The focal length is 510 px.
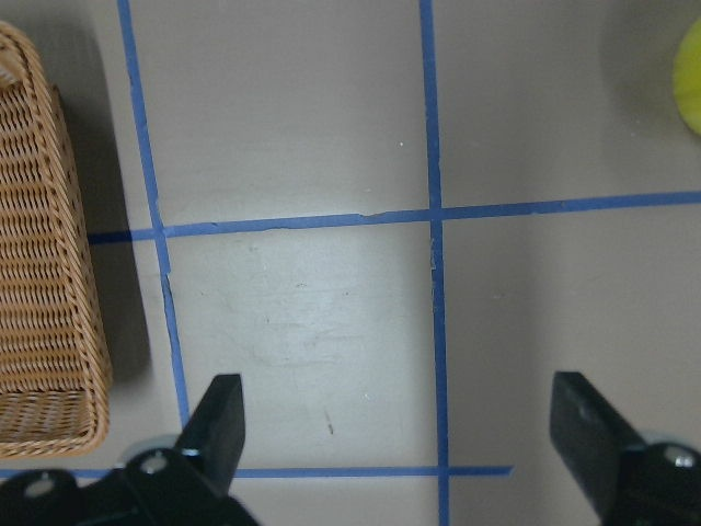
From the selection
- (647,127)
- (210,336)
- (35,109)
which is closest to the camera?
(35,109)

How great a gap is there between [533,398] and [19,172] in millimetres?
474

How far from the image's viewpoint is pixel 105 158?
43.0 centimetres

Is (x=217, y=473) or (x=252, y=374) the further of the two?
(x=252, y=374)

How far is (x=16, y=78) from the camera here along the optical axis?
15.70 inches

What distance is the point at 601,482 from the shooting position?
11.3 centimetres

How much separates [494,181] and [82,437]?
0.39 m

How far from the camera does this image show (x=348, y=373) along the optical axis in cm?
45.5

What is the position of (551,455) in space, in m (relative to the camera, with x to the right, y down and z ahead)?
(0.171, 0.173, 0.457)

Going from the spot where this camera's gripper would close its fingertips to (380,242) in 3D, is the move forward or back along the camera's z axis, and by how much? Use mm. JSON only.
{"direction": "forward", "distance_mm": 269}

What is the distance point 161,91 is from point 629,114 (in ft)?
1.21

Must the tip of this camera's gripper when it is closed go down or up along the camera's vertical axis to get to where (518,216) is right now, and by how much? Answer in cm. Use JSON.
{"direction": "up", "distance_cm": 7.5}

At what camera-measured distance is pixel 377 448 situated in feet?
1.54

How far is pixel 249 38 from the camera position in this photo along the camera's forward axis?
0.40 metres

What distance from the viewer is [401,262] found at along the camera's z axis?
0.43 m

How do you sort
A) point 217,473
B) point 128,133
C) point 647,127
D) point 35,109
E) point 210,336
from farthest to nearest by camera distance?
point 210,336
point 128,133
point 647,127
point 35,109
point 217,473

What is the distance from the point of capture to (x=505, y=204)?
1.356ft

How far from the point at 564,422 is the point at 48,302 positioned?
44.3cm

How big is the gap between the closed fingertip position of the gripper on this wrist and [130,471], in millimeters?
83

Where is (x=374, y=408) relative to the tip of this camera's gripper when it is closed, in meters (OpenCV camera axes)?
(0.001, 0.093, 0.301)

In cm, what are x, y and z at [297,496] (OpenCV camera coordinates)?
(-5.9, 22.4, 48.6)

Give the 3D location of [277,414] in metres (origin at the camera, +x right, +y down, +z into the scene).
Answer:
(-0.075, 0.141, 0.469)

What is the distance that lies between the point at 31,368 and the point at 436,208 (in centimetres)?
38.0

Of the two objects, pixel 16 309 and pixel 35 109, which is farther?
pixel 16 309

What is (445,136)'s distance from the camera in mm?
406

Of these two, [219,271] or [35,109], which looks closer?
[35,109]

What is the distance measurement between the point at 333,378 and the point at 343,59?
268 mm
